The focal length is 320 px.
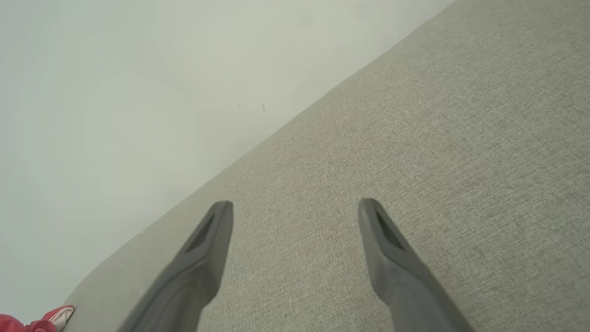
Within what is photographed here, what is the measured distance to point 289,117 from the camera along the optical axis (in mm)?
643

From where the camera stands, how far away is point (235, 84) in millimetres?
605

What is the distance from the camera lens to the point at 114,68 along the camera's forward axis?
1.927ft

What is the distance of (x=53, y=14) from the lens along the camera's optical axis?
544 millimetres

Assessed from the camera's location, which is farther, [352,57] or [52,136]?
[52,136]

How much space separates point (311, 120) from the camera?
0.40 metres

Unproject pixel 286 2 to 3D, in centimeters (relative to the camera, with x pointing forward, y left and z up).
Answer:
(54.4, 1.3, 26.7)

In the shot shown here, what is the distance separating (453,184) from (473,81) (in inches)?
4.09

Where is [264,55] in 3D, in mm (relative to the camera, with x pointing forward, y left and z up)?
(582, 54, 196)

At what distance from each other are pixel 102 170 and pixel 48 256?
1.145 ft

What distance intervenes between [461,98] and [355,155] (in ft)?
0.30

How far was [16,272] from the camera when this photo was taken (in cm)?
83.0

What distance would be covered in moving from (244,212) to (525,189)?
0.25m

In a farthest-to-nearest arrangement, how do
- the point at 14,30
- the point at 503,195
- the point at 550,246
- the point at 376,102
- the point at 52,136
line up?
the point at 52,136 → the point at 14,30 → the point at 376,102 → the point at 503,195 → the point at 550,246

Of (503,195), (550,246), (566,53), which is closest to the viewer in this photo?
(550,246)

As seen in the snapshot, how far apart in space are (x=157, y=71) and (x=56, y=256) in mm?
599

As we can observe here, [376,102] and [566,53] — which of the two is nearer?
[566,53]

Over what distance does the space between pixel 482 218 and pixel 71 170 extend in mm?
782

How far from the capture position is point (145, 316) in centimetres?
6.5

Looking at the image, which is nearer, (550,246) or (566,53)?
(550,246)

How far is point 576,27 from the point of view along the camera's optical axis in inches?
8.68

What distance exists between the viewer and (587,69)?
0.616 ft

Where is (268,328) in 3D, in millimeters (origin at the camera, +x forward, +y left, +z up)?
(207, 19, -114)
